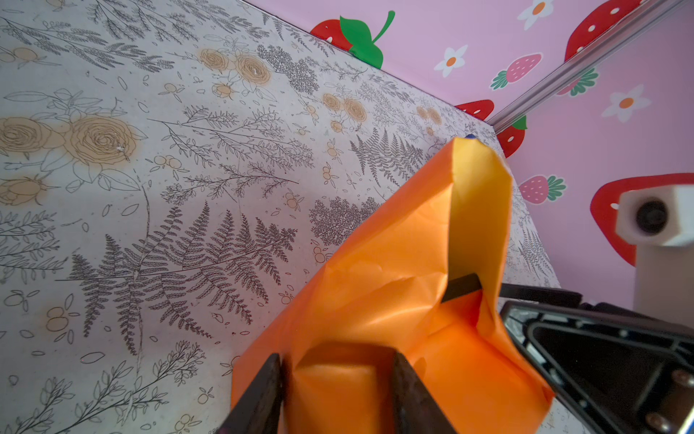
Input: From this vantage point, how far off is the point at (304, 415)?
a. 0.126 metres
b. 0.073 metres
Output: b
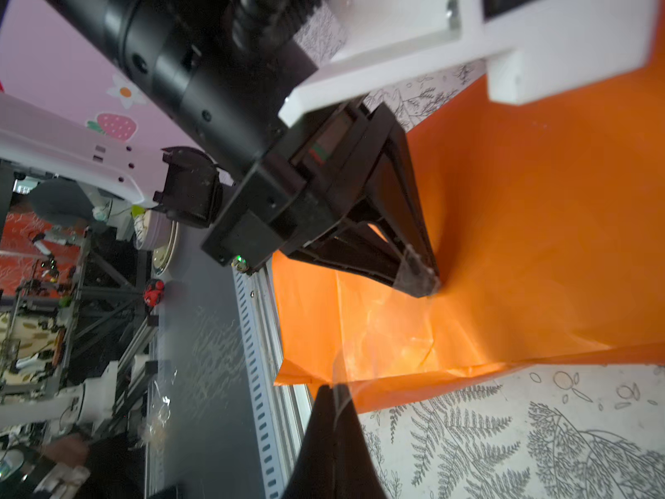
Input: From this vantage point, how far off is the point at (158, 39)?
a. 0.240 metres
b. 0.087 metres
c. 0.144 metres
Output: b
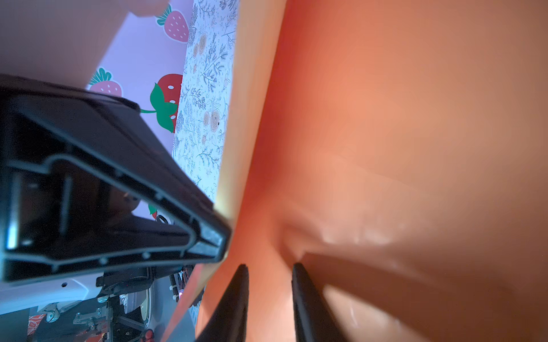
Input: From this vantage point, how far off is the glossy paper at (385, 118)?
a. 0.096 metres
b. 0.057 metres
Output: b
